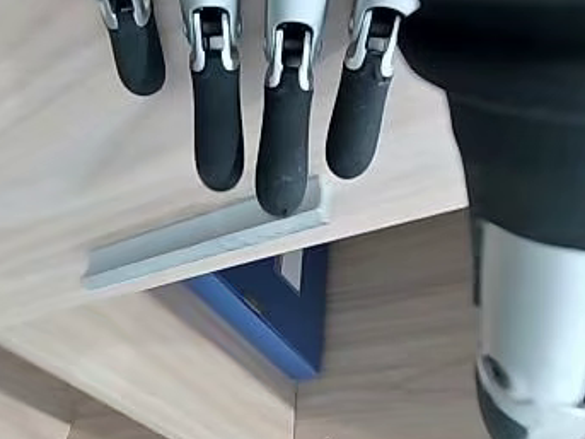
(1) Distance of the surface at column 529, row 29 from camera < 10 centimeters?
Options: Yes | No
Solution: Yes
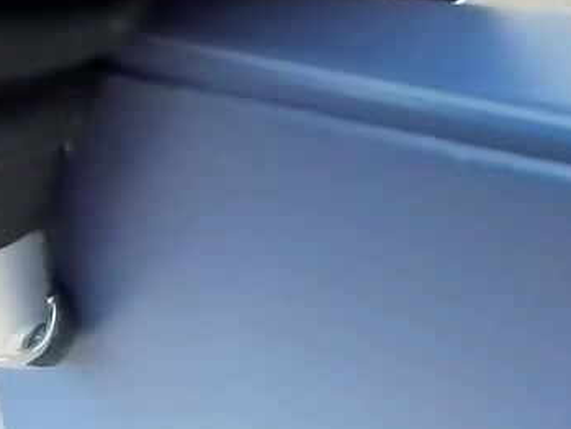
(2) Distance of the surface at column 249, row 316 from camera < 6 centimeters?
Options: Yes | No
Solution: No
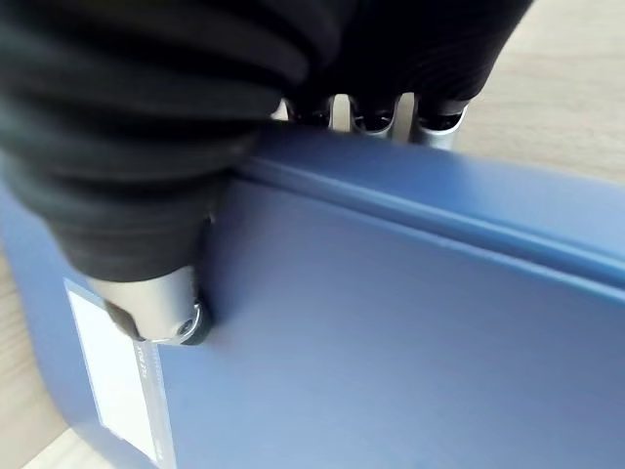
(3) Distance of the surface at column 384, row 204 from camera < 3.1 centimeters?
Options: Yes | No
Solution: No
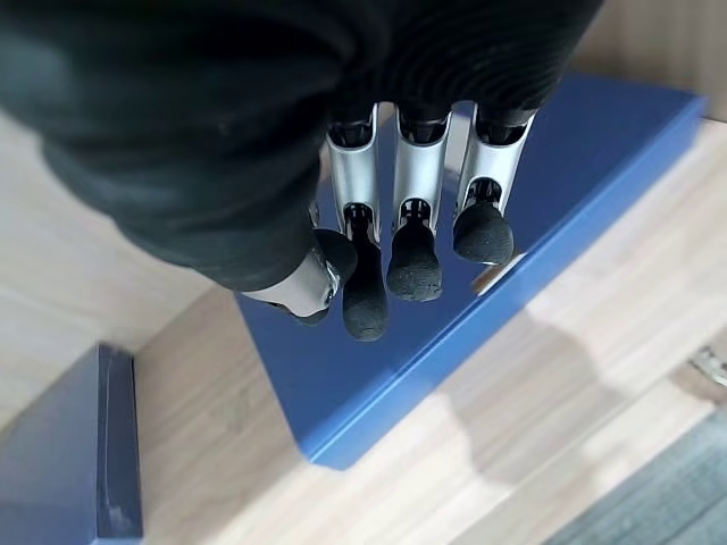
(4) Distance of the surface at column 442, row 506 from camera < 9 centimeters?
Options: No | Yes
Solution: No
